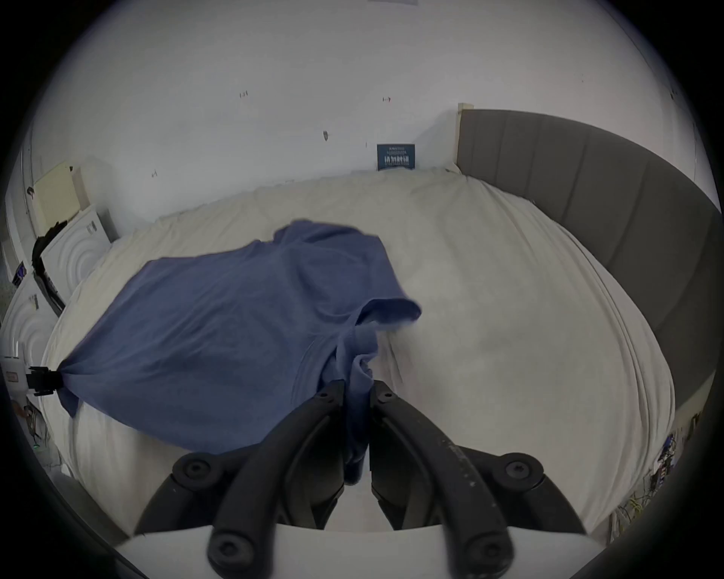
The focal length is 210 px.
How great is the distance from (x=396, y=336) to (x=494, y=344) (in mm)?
114

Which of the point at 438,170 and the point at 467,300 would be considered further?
the point at 438,170

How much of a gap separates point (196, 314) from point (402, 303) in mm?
279

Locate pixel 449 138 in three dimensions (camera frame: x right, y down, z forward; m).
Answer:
(0.415, -0.723, 0.796)

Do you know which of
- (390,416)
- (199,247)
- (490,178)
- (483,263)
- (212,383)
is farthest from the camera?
(490,178)

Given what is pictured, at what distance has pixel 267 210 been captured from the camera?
54.1 cm

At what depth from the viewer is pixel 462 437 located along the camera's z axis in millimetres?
147

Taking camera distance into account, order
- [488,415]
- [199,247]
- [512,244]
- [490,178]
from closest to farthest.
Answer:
[488,415] < [512,244] < [199,247] < [490,178]

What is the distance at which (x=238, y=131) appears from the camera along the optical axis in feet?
2.223

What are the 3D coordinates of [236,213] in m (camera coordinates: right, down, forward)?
(-0.392, -0.238, 0.564)

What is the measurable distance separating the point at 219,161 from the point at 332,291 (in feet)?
3.317

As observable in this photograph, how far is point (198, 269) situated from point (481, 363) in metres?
0.477

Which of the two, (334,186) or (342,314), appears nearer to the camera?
(342,314)

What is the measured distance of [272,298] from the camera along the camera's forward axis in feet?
0.854

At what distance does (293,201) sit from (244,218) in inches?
6.03

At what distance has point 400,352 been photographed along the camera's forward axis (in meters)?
0.216

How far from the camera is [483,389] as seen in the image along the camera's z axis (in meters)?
0.175

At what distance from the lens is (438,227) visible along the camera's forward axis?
1.257 feet

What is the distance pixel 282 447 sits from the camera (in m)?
0.052

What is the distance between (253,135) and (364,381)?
106.9 cm

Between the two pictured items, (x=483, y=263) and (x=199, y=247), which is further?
(x=199, y=247)

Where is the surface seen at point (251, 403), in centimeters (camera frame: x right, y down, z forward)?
(-11.0, 11.2, 17.4)

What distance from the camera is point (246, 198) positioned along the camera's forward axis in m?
0.692
